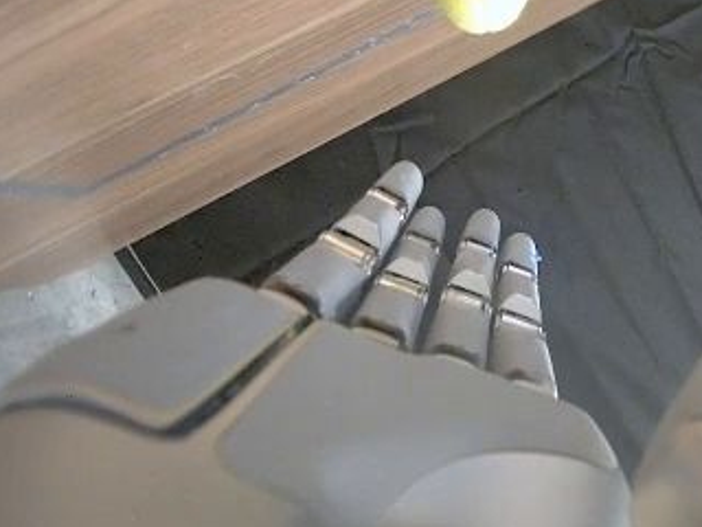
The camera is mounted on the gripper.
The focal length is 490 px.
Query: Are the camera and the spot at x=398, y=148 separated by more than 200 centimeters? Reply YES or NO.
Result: NO.
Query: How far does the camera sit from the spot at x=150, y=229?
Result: About 69.6 centimeters.
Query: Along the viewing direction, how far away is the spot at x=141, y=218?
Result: About 63.1 centimeters.
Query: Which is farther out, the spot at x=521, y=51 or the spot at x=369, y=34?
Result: The spot at x=521, y=51.
